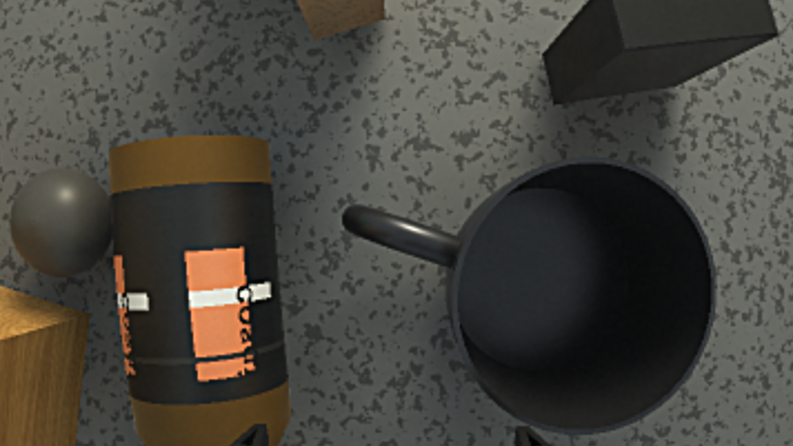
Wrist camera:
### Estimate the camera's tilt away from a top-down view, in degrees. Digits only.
0

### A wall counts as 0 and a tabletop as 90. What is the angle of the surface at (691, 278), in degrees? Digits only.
1

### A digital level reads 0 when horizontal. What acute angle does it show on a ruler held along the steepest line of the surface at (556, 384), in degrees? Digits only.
86

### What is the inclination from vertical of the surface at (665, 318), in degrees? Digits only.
3

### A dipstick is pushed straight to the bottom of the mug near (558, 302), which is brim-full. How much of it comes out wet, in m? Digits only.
0.064

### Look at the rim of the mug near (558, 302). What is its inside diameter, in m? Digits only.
0.078

